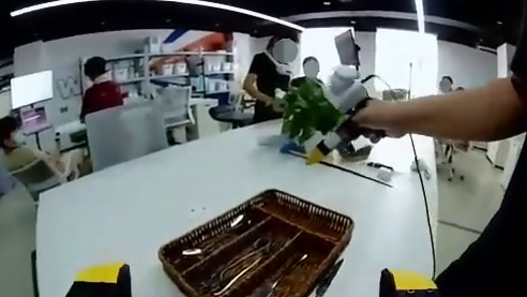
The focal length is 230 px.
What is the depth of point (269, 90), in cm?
161.8
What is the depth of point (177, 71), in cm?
504.0
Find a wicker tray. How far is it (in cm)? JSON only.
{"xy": [294, 227], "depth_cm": 46.4}
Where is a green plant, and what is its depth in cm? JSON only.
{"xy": [311, 113], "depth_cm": 85.0}
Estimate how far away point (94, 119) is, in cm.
95.7
